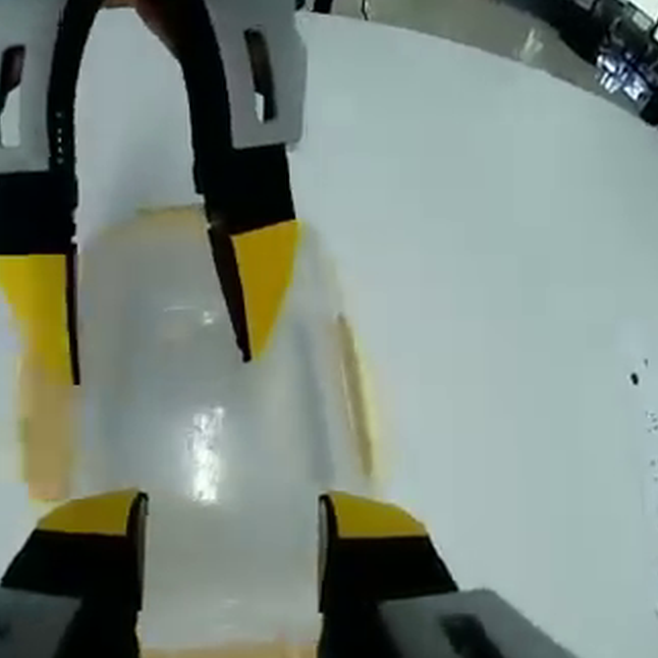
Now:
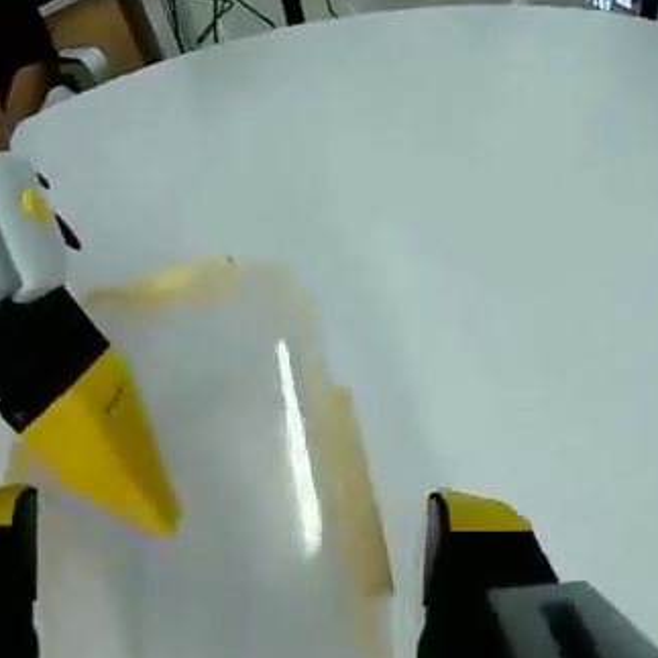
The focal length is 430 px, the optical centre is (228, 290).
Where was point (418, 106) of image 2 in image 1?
[425, 131]
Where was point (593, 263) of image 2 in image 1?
[534, 311]
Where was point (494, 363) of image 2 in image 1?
[438, 363]
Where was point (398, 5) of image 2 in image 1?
[414, 16]
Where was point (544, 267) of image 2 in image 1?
[494, 301]
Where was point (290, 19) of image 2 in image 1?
[320, 2]
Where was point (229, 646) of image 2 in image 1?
[187, 557]
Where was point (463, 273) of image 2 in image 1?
[429, 285]
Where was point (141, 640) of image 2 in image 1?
hidden
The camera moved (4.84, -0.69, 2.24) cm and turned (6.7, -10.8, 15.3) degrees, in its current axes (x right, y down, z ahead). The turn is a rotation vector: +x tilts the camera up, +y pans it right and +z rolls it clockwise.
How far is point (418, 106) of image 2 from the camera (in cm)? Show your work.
Same point in image 1: (425, 131)
Lens distortion: too large to triangulate
Estimated depth: about 30.9 cm
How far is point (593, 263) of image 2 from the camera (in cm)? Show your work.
Same point in image 1: (534, 311)
Lens distortion: too large to triangulate
Estimated depth: about 18.8 cm
